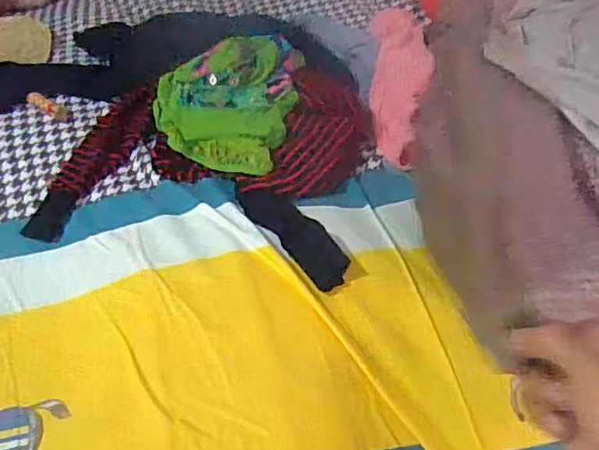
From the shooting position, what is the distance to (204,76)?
75.2cm

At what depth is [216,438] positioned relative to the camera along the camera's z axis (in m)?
0.509

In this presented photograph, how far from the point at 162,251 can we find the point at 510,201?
0.359 metres

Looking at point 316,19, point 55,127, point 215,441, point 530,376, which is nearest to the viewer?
point 530,376

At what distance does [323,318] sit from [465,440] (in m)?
0.173

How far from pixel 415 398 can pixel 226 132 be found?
14.67 inches

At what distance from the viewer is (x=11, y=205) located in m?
0.714

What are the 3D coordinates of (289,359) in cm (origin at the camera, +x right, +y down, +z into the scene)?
(-1.0, 12.9, 56.3)

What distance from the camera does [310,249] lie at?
0.648 metres

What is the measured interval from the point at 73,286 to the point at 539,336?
1.528ft

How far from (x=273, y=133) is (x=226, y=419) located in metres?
0.355

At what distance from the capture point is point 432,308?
61.8cm

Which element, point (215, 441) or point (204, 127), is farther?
point (204, 127)

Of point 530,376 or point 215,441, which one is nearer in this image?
point 530,376

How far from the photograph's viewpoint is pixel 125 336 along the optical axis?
1.877 feet

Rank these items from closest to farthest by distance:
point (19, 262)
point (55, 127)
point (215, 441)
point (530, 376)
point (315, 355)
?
point (530, 376) → point (215, 441) → point (315, 355) → point (19, 262) → point (55, 127)

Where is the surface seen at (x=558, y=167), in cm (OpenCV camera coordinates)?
(25.5, -5.6, 58.5)

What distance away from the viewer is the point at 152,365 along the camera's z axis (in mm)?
551

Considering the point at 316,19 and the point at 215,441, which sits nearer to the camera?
the point at 215,441

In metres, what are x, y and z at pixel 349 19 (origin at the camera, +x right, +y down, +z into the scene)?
(0.086, -0.357, 1.021)

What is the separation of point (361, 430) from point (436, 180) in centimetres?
25.1

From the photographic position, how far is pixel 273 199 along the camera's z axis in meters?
0.688

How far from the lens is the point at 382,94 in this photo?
839 mm
